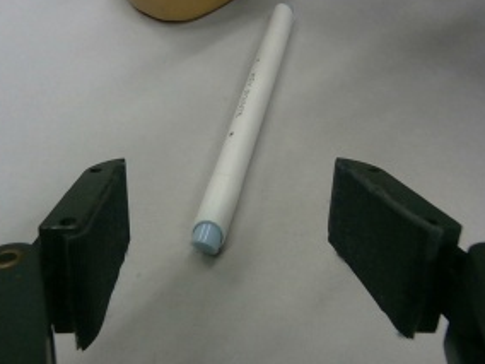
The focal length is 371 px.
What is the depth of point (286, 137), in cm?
16.7
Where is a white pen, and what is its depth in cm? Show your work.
Pixel: (246, 122)
Endpoints: (231, 124), (258, 133)
Span in pixels = sqrt((258 - 231)^2 + (133 - 124)^2) = 28 px
True span ≈ 1.3 cm
Depth = focal length * true span / span in pixels = 371 * 1.3 / 28 = 17.2 cm
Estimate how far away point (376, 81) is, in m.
0.188
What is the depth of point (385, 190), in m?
0.080
